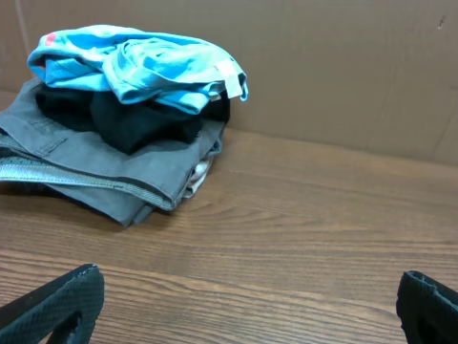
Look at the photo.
**If this photo were rotated 180 degrees, would the grey garment seen at (19, 147) end up left of centre?**
no

**Panning which way, right or left, would bring the grey garment seen at (19, 147) through the centre of the view before it exits?**
left

**If the robot grabbed at the view's centre and missed the fabric seen at (132, 124), on which side of the fabric seen at (132, 124) did that attempt land, right or left?**
right

